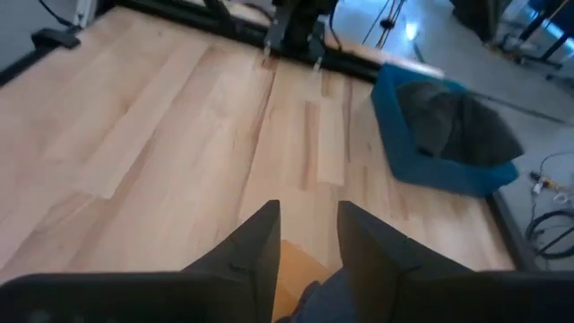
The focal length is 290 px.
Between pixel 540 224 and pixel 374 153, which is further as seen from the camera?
pixel 540 224

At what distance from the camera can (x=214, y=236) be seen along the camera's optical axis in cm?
31.5

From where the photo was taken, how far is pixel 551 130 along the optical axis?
8.631 feet

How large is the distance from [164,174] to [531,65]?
185.64 inches

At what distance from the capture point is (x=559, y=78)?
11.511 ft

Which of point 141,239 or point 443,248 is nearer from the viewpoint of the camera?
point 141,239

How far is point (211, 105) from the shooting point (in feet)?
1.465

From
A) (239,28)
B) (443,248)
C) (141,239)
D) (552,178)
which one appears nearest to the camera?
(141,239)

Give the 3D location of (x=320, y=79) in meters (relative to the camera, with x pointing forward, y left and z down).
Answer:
(0.581, -0.069, -0.170)

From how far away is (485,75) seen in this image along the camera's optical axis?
304.1 cm

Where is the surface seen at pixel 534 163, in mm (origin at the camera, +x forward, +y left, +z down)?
(2192, -1887, -5)

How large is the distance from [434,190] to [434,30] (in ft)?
12.669

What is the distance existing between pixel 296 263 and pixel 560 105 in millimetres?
4066

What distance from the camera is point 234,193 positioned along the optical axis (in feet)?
1.174

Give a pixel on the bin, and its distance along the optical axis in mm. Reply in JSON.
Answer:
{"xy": [439, 175], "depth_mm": 428}

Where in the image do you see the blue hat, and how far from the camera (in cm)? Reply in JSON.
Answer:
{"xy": [319, 301], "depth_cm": 22.5}

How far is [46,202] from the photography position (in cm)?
29.0

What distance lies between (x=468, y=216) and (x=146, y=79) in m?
0.538

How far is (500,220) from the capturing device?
1.453ft
